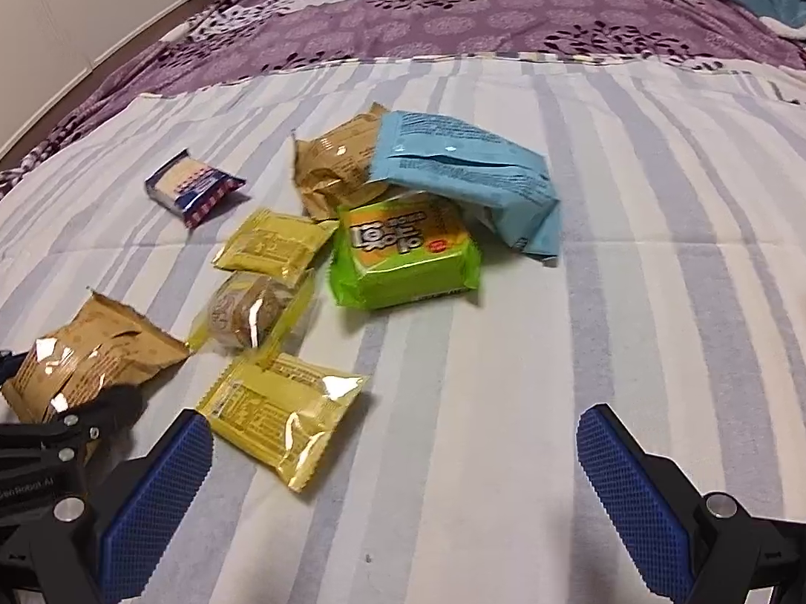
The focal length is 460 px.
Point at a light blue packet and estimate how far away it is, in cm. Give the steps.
Pixel: (452, 158)
Edges: (379, 131), (560, 217)
Span in pixels = sqrt((560 - 379)**2 + (217 - 131)**2) = 200 px
True span ~ 10.7 cm
Depth = focal length * true span / span in pixels = 460 * 10.7 / 200 = 24.6 cm
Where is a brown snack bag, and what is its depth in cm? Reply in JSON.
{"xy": [109, 346], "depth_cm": 20.2}
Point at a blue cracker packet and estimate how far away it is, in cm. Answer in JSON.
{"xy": [188, 185], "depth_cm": 32.2}
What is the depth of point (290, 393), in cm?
18.7
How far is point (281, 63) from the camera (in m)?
0.755
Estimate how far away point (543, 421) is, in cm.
17.0
